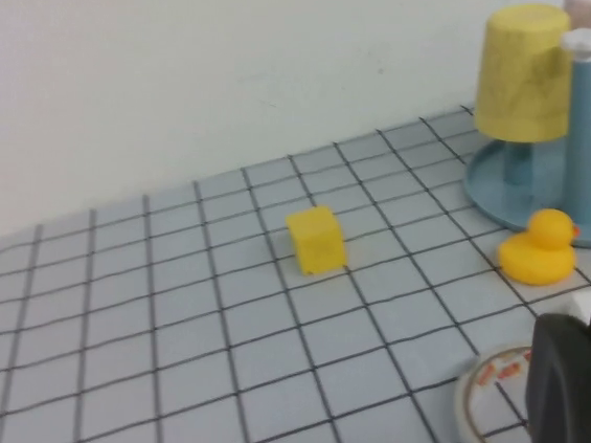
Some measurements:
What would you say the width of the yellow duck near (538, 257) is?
Just about 5.3 cm.
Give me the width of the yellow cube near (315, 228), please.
My estimate is 3.6 cm.
